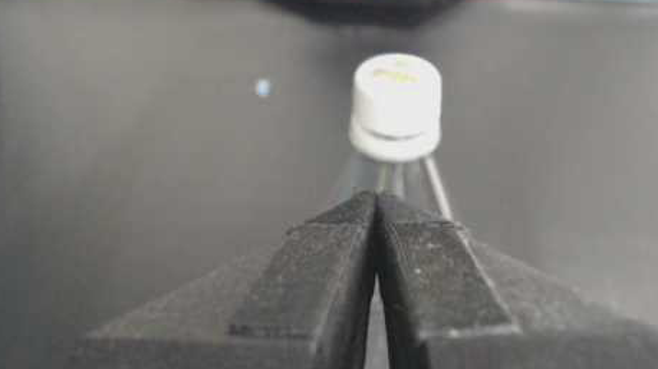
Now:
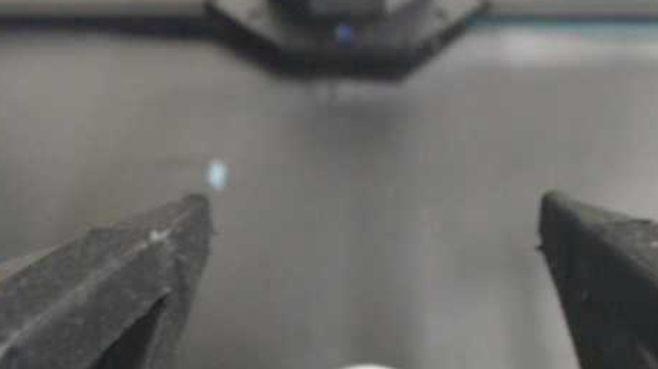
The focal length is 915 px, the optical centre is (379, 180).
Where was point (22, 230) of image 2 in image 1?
[107, 114]
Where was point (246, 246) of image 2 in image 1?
[287, 131]
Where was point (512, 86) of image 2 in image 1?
[508, 33]
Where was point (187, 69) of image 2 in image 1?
[238, 13]
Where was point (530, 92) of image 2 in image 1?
[523, 38]
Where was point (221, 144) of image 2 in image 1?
[267, 64]
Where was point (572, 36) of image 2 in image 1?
[561, 1]
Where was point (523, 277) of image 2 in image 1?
[510, 158]
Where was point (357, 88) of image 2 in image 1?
[378, 30]
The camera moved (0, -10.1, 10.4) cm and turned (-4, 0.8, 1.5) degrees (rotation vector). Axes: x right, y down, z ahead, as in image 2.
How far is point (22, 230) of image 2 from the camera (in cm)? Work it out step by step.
Same point in image 1: (107, 114)
Lens distortion: small
Without the rotation = (107, 114) rotated by (4, -0.8, -1.5) degrees = (88, 56)
Shift in y = 56 - 230 = -174 px
Pixels from centre = 56 - 180 = -124 px
Depth = (focal length * move down - pixels from centre * move ahead) / shift = (915 * (-10.1) - (-124) * 10.4) / (-174) = (-9241.5 - (-1289.6)) / (-174) = -7951.9 / (-174) = 45.7 cm
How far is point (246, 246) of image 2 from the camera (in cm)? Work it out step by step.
Same point in image 1: (287, 131)
Lens distortion: small
Without the rotation = (287, 131) rotated by (4, -0.8, -1.5) degrees = (271, 69)
Shift in y = 69 - 246 = -177 px
Pixels from centre = 69 - 180 = -111 px
Depth = (focal length * move down - pixels from centre * move ahead) / shift = (915 * (-10.1) - (-111) * 10.4) / (-177) = (-9241.5 - (-1154.4)) / (-177) = -8087.1 / (-177) = 45.7 cm
